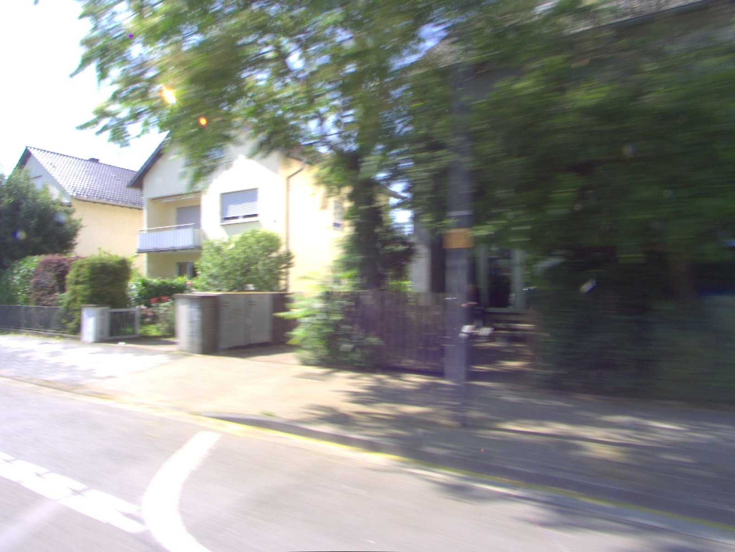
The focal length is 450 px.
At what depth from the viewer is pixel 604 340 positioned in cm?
596

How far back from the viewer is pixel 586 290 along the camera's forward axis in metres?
7.35

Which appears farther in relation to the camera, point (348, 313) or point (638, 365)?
point (348, 313)

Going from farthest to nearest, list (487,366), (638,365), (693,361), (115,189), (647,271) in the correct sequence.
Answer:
(115,189) → (487,366) → (647,271) → (638,365) → (693,361)

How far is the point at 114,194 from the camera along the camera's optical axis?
94.4 ft

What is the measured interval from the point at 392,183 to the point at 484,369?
145 inches

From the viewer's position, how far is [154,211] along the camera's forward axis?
23060 millimetres

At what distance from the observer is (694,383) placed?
5.50m

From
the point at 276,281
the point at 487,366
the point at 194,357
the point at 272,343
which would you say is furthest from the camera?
the point at 276,281

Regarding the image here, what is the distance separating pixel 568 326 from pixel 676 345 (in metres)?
1.21

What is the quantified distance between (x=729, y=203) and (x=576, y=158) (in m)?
1.41

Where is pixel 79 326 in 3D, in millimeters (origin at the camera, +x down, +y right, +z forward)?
(1382, -8154, 12271)

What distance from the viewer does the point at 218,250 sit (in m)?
16.7

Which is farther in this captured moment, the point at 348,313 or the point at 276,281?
the point at 276,281

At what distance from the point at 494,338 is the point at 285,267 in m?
9.10

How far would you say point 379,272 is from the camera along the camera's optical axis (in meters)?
8.19

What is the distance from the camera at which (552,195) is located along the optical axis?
18.1 ft

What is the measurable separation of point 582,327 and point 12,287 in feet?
56.7

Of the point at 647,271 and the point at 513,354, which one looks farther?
the point at 513,354

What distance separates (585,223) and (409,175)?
7.75 ft

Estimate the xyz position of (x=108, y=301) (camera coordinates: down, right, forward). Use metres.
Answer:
(0.68, -7.29, 12.25)

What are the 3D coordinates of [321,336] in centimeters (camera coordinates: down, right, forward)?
(107, -85, 819)

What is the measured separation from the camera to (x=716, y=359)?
214 inches
